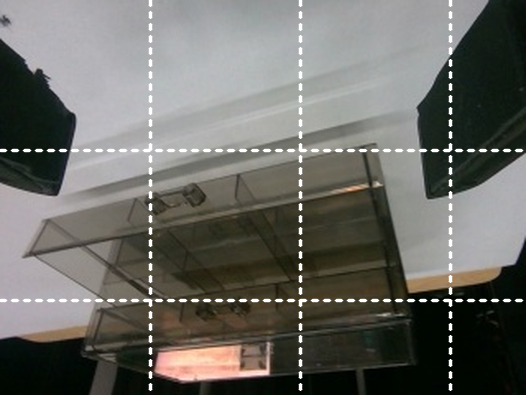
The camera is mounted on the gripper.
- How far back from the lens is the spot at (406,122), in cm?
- 21.5 cm
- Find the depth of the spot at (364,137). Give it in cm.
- 22.5 cm
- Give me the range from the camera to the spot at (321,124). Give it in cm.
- 21.8 cm
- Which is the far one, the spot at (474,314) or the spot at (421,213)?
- the spot at (474,314)
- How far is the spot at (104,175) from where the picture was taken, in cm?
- 26.2 cm
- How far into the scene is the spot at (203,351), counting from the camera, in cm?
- 26.0 cm
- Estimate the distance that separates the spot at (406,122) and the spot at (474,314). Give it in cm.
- 178.4 cm
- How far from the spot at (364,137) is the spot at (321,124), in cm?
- 3.0 cm
